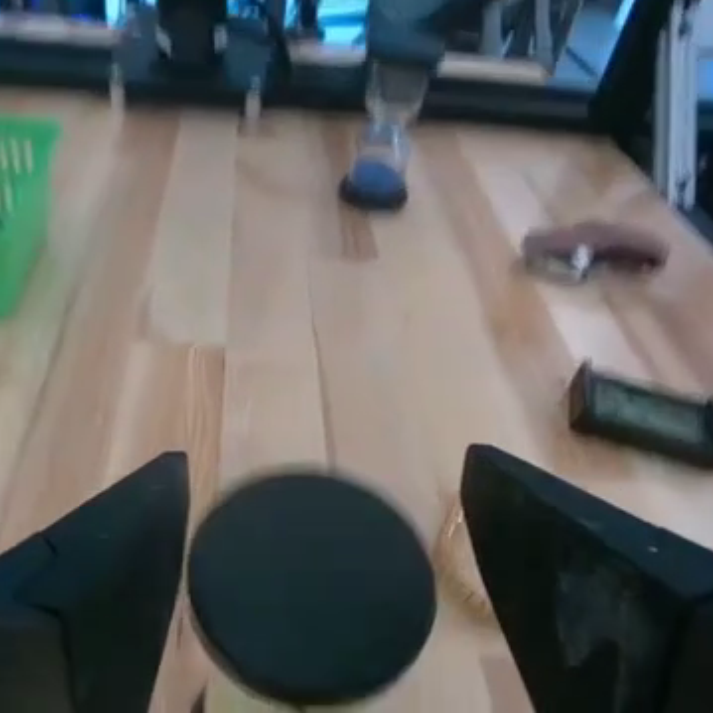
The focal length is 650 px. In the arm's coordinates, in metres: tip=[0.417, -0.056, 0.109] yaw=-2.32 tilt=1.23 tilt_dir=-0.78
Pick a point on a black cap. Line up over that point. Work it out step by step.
Black cap: at (310, 576)
Going straight down, the gripper lands at: (318, 545)
Offset right in the image ≈ -0.002 m
Offset up in the image ≈ -0.007 m
Image right, in the arm's axes = (cos(yaw), sin(yaw)) = (cos(-2.32), sin(-2.32)) = (-0.681, -0.732)
Image up, in the arm's axes = (-sin(yaw), cos(yaw)) = (0.732, -0.681)
Move = offset right × image right + offset up × image up = -0.002 × (-0.681, -0.732) + (-0.007) × (0.732, -0.681) = (-0.004, 0.006) m
Goal = tip + move = (0.417, -0.056) + (-0.004, 0.006) = (0.413, -0.050) m
Length of the move = √((-0.004)² + 0.006²) = 0.007 m
Lined up already (within 0.02 m)? 0.007 < 0.02, so yes
